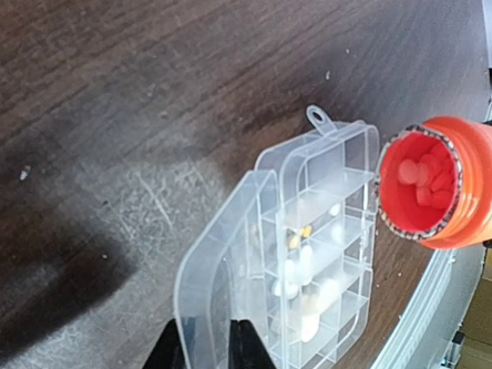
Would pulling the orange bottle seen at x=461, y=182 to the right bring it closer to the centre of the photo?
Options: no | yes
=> no
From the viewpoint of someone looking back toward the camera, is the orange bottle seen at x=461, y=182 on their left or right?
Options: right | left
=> left
